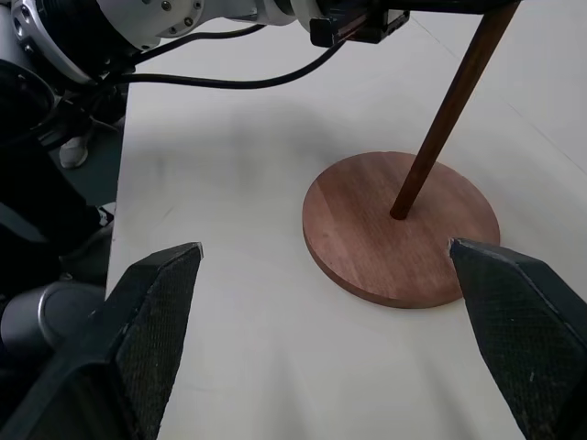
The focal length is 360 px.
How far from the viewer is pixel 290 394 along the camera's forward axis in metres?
0.201

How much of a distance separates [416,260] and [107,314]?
0.704 ft

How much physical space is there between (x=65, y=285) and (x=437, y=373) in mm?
361

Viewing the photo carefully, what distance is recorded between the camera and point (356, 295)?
0.782 feet

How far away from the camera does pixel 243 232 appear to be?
275mm

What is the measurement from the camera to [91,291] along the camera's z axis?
389 mm

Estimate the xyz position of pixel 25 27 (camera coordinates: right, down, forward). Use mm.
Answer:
(-160, -116, 216)

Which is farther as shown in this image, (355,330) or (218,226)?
(218,226)

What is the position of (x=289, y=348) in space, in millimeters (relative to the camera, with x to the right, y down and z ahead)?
(0, 78, 218)

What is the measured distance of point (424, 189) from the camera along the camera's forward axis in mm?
284

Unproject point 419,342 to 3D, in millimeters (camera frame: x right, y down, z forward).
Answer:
(78, 74, 217)

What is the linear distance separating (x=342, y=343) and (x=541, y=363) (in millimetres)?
161

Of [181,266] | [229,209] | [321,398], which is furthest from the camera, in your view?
[229,209]

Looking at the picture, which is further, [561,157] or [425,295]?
[561,157]

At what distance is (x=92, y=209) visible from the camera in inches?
42.55

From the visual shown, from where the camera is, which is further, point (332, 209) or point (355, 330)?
point (332, 209)

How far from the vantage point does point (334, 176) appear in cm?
29.6

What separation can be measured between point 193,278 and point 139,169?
0.259 meters

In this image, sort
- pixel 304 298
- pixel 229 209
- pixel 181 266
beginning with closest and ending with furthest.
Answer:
pixel 181 266, pixel 304 298, pixel 229 209

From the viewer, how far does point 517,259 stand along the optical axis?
78 millimetres

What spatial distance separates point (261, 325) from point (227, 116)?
0.741 ft

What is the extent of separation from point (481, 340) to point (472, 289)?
13 mm

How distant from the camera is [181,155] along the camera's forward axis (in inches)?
13.16
